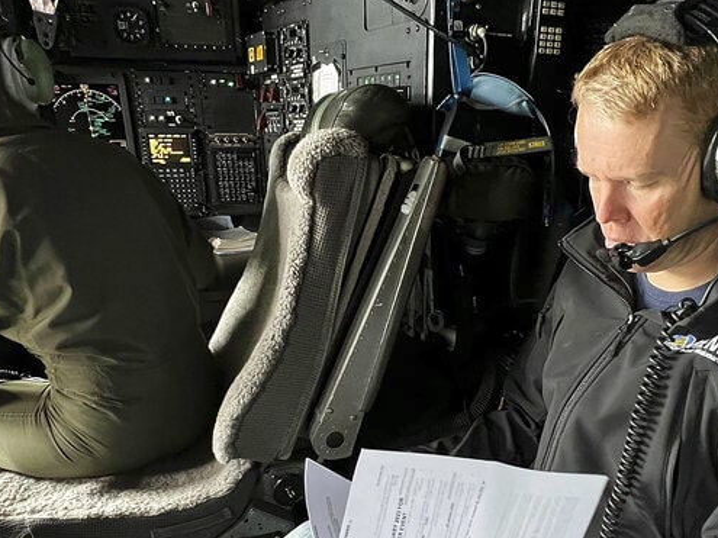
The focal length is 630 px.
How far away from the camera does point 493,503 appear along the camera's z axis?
665mm

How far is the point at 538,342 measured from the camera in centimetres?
104

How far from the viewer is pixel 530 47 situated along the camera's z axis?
143 centimetres

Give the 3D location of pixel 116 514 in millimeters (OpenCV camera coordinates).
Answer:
(-428, 441, 1103)

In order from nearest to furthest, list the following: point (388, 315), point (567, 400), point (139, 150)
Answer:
point (567, 400) < point (388, 315) < point (139, 150)

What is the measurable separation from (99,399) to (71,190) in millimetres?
391

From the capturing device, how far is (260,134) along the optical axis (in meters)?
2.55

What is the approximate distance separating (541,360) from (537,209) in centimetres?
47

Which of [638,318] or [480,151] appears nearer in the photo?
[638,318]

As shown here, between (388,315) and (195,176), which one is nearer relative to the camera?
(388,315)

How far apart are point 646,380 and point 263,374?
61cm

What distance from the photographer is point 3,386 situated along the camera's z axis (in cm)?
143

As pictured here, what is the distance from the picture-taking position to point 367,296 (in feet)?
3.63

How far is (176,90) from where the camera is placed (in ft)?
8.11

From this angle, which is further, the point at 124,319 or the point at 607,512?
the point at 124,319

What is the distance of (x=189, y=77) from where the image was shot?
2.48 meters

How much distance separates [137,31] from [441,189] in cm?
168

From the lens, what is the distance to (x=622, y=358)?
32.2 inches

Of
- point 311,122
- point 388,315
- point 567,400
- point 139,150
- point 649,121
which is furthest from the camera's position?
point 139,150

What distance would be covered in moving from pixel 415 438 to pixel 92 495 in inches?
25.0

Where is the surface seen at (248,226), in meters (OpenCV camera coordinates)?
(-0.43, -0.15, 2.65)

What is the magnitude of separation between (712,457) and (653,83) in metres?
0.45

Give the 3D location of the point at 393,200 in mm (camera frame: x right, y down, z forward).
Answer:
(64, -109, 1119)
